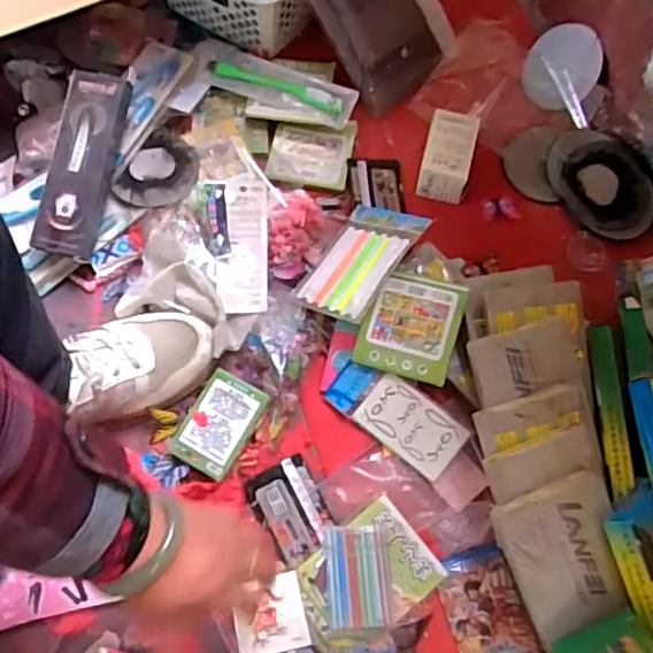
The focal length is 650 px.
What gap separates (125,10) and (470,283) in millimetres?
551

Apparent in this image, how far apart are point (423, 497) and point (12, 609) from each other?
0.372 m

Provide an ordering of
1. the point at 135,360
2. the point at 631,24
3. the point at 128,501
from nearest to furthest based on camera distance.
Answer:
the point at 128,501
the point at 135,360
the point at 631,24

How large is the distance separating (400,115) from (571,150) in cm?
19.4

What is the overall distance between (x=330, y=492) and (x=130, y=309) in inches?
10.25

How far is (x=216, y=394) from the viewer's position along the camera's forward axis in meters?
0.614

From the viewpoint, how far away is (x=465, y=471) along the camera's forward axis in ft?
2.021

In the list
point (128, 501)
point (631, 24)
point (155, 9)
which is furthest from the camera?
point (155, 9)

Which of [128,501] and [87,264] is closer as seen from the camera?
[128,501]

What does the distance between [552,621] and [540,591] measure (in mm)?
27

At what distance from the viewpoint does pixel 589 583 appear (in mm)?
517

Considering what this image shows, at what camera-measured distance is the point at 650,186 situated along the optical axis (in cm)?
71.1

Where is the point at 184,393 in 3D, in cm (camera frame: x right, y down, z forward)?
(-13.5, 6.4, 61.8)

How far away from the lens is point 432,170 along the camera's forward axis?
67.8cm

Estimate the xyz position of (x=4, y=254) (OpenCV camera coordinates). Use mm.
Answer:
(-215, -48, 434)

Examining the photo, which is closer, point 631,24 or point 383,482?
point 383,482

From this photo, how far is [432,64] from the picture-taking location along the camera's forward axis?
2.455ft

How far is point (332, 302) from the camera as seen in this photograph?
0.627 m

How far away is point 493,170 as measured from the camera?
2.395 feet

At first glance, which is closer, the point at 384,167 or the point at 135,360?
the point at 135,360

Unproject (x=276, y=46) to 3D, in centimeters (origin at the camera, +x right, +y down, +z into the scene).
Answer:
(-5.9, -33.0, 76.8)

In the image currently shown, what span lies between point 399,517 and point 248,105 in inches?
18.48

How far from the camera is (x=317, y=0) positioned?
70.2cm
